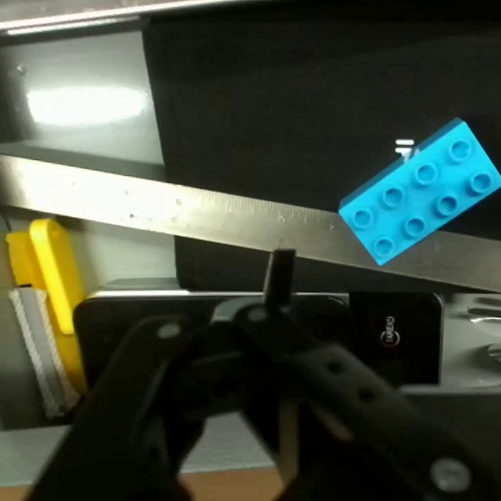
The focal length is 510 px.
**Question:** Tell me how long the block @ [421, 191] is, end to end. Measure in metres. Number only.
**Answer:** 0.069

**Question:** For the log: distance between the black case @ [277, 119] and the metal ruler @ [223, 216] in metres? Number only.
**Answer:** 0.053

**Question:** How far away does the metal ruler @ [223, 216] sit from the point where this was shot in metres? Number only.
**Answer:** 0.246

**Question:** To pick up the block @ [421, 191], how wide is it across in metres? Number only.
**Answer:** 0.037

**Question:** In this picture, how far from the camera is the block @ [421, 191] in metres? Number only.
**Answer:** 0.234

